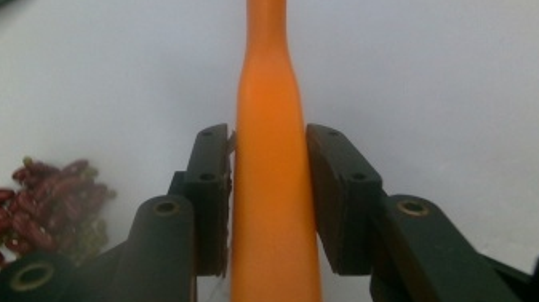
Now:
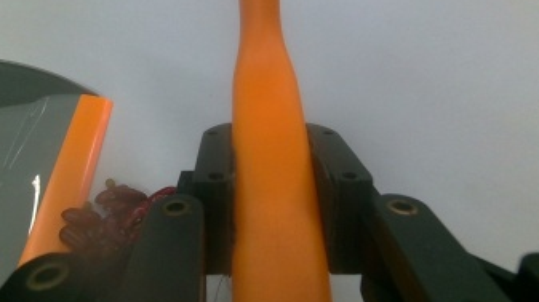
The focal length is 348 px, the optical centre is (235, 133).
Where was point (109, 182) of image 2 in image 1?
[26, 162]
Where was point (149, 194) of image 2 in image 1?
[63, 169]
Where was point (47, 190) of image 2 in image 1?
moved
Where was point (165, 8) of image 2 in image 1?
out of view
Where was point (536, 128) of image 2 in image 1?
[426, 85]
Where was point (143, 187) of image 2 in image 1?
[58, 164]
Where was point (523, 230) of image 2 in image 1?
[398, 177]
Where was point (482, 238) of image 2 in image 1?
hidden
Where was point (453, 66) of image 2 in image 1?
[359, 32]
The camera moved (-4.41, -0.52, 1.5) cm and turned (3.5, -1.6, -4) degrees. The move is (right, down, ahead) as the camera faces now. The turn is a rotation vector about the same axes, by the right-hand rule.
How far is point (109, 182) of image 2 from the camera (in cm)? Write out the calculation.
Match in image 1: (26, 162)
Lens distortion: small
Without the rotation = (26, 162) rotated by (-3.5, 1.6, 4) degrees = (36, 169)
Disparity in x = 36 − 109 = -73 px
Pixels from centre = 36 − 235 = -199 px
Depth = (focal length × move right − pixels from centre × move ahead) / disparity = (348 × (-4.41) − (-199) × 1.5) / (-73) = (-1534.68 − (-298.5)) / (-73) = -1236.18 / (-73) = 16.9 cm
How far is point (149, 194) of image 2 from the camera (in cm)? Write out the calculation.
Match in image 1: (63, 169)
Lens distortion: small
Without the rotation = (63, 169) rotated by (-3.5, 1.6, 4) degrees = (71, 178)
Disparity in x = 71 − 149 = -78 px
Pixels from centre = 71 − 235 = -164 px
Depth = (focal length × move right − pixels from centre × move ahead) / disparity = (348 × (-4.41) − (-164) × 1.5) / (-78) = (-1534.68 − (-246)) / (-78) = -1288.68 / (-78) = 16.5 cm
